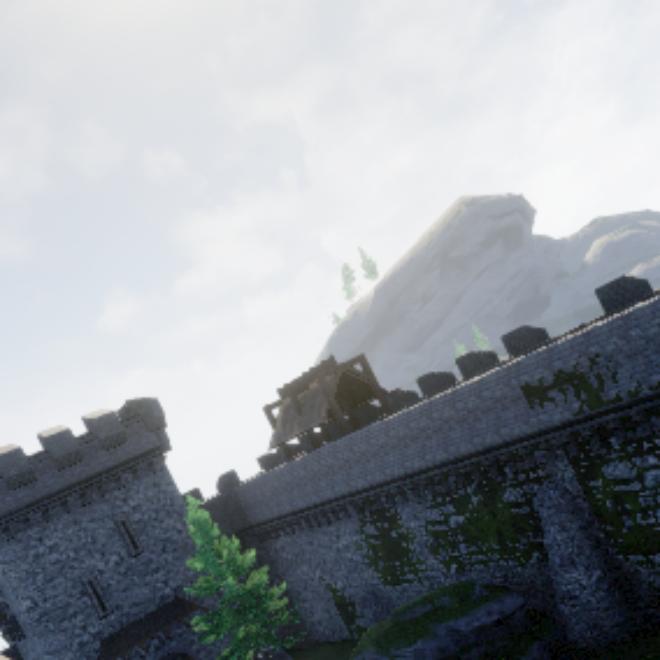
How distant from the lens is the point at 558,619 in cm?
2671

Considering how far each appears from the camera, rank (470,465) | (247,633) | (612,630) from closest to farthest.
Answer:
1. (612,630)
2. (470,465)
3. (247,633)

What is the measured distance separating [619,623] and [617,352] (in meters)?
9.68

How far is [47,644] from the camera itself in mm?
35088

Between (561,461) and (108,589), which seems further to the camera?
(108,589)

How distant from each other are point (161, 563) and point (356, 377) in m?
14.8

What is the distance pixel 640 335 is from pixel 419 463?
11923 millimetres

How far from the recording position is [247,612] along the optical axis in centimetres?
3150

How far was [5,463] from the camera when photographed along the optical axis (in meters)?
36.4

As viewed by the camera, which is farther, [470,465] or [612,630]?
[470,465]

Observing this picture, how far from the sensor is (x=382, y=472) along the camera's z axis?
108 feet

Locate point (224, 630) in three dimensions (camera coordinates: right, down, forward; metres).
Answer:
(-4.75, 13.72, 32.04)

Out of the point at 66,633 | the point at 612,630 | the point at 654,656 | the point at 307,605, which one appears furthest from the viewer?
the point at 307,605

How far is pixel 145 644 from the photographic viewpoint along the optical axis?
37222mm

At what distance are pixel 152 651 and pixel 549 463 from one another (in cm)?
2384

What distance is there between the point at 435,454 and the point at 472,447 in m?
2.17

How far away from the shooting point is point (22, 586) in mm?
35514

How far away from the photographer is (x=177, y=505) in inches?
1611

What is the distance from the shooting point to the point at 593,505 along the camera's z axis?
25.1m

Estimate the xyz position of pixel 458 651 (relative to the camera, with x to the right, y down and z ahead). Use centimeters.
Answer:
(477, 1200, 2587)

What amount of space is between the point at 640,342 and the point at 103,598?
29.1m

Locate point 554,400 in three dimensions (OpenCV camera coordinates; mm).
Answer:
(7551, 2553, 24590)

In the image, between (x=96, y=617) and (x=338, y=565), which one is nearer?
(x=96, y=617)
